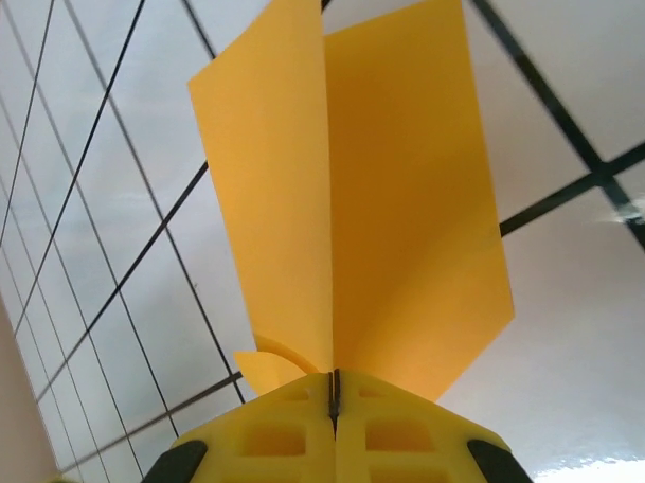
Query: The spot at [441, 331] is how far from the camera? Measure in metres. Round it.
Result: 0.14 metres
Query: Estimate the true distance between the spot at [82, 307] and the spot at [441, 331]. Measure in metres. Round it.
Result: 0.36 metres
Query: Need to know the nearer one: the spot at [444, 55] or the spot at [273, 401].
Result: the spot at [273, 401]
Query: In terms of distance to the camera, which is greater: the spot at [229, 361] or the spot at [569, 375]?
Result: the spot at [229, 361]
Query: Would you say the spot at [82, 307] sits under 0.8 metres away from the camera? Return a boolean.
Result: true
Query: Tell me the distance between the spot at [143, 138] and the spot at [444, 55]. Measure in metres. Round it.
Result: 0.19 metres
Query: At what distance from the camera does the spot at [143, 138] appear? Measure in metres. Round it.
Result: 0.25 metres
